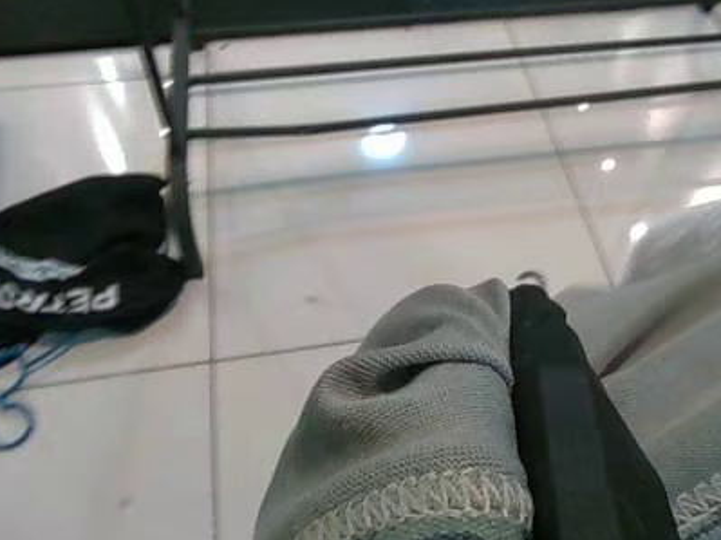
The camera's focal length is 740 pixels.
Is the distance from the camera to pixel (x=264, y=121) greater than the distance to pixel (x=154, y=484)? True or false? true
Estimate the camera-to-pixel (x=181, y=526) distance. 817 mm
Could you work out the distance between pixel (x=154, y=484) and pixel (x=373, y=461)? 830 mm
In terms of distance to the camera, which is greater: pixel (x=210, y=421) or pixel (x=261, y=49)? pixel (x=261, y=49)
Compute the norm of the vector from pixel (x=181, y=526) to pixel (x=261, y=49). 767 mm
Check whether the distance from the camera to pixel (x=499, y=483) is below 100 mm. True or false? true
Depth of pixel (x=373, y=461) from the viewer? 71 mm
